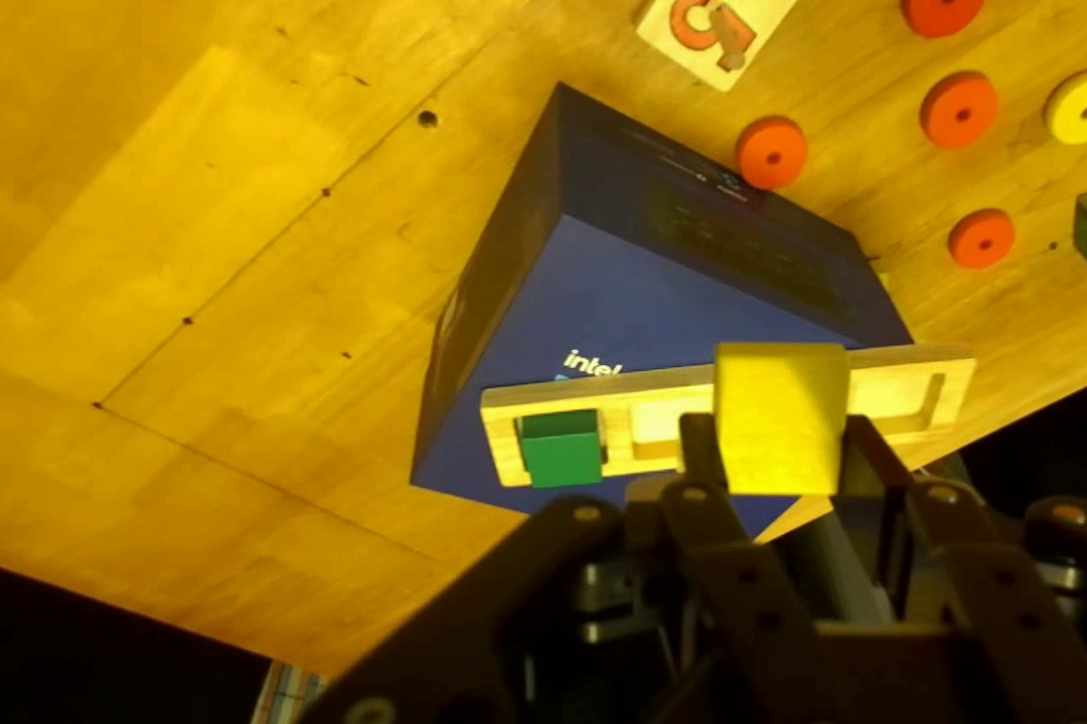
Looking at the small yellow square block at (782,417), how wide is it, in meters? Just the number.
0.028
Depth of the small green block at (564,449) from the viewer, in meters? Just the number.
0.314
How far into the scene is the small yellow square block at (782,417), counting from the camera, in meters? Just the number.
0.161
